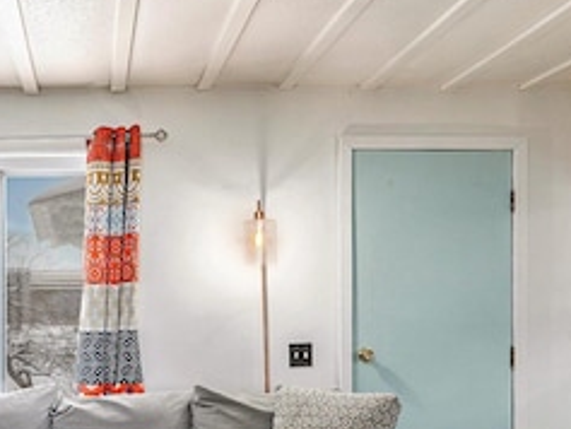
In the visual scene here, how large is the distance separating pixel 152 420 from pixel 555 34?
2.27 metres

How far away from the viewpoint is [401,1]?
9.54 ft

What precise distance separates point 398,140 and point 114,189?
146 centimetres

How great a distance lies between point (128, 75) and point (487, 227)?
76.8 inches

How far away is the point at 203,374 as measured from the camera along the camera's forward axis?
3488 mm

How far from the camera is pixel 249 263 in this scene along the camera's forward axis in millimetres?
3625

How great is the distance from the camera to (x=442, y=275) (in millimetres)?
3892

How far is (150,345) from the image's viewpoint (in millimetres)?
3443

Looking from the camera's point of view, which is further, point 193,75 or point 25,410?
point 193,75

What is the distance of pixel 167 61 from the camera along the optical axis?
328 centimetres

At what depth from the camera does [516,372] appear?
12.8 ft

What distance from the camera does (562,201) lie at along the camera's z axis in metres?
4.10

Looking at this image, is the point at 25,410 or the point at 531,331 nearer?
the point at 25,410

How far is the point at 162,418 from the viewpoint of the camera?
2930 millimetres

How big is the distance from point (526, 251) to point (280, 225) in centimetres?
125

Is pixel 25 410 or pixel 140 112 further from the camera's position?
pixel 140 112

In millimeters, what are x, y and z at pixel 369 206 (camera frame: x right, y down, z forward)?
(391, -24, 3850)

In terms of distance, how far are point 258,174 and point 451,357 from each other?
1338mm

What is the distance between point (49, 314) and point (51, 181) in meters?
0.67

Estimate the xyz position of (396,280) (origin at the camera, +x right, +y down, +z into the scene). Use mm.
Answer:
(527, 348, 3824)

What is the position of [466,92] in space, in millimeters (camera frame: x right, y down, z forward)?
(855, -579, 4050)
